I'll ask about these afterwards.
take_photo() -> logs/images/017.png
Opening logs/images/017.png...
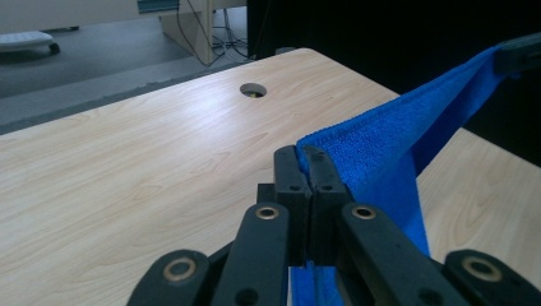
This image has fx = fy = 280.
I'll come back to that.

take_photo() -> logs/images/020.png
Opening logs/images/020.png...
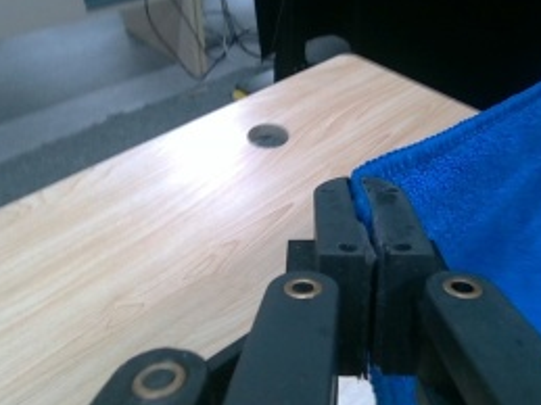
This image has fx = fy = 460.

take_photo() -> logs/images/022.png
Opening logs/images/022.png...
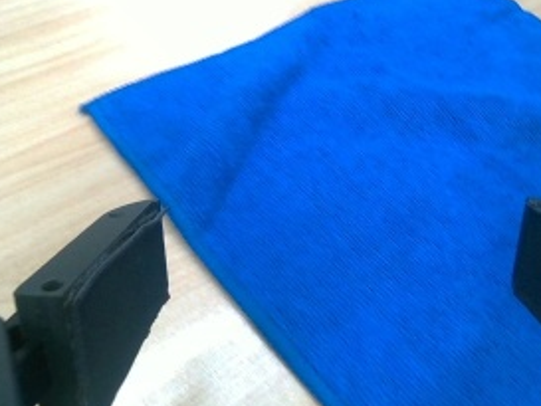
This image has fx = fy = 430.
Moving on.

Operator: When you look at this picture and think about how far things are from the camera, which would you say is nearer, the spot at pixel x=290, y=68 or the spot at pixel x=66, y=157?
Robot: the spot at pixel x=66, y=157
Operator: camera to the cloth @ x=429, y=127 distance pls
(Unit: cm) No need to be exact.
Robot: 23 centimetres
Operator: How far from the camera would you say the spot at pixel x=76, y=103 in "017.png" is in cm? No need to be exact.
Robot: 128 centimetres
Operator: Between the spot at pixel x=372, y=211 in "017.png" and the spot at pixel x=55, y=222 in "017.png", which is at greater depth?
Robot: the spot at pixel x=55, y=222 in "017.png"
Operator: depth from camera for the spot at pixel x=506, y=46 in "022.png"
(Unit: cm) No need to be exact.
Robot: 27 centimetres
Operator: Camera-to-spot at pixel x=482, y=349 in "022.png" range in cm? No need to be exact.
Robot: 16 centimetres
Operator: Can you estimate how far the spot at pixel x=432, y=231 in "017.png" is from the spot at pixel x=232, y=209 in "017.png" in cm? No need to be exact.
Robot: 24 centimetres
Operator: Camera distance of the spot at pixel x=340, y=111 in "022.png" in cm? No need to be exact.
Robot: 23 centimetres
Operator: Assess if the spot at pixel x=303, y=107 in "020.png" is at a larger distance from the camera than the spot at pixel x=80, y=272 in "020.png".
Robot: yep
